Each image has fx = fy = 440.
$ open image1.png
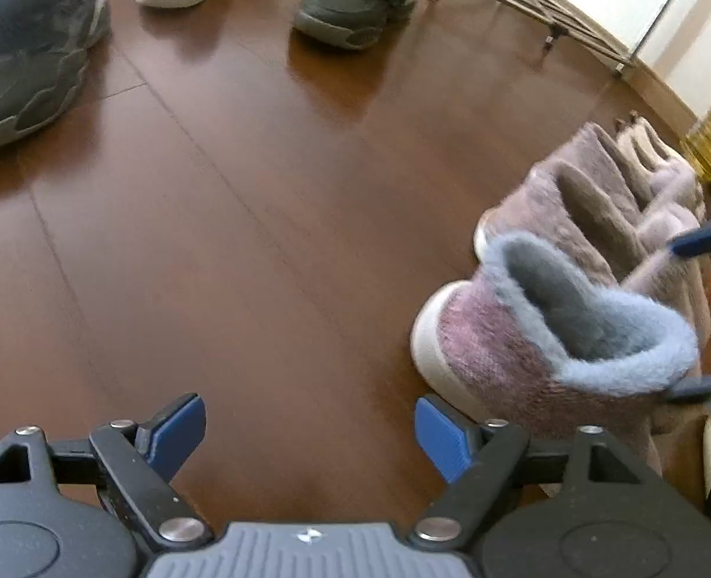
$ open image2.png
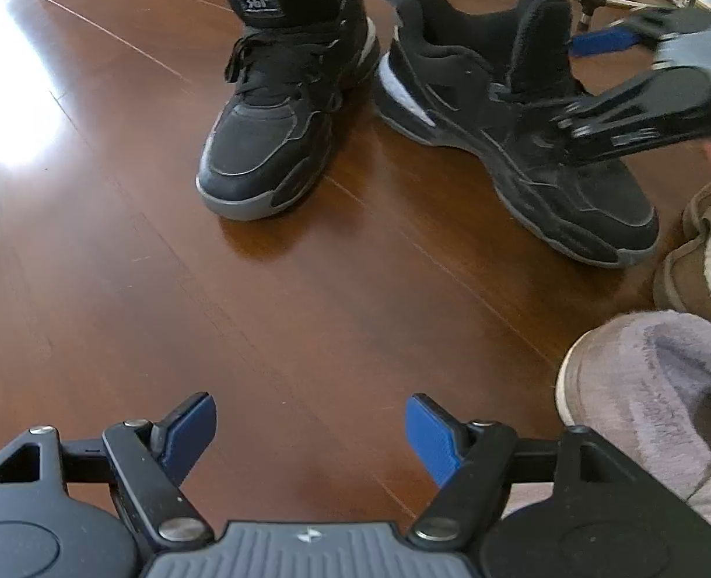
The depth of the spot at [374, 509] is 22.4 cm.
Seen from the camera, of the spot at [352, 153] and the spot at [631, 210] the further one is the spot at [352, 153].
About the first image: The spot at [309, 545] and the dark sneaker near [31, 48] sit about 41.9 cm from each other.
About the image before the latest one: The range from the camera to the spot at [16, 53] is 24.3 cm.
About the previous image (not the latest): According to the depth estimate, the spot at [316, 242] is 29.5 cm from the camera.
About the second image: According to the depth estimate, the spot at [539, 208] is 25.7 cm from the camera.
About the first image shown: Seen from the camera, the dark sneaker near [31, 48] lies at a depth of 25.2 cm.
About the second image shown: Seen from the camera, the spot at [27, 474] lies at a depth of 6.8 cm.
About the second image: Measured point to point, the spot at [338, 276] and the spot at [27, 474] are 23.3 cm apart.
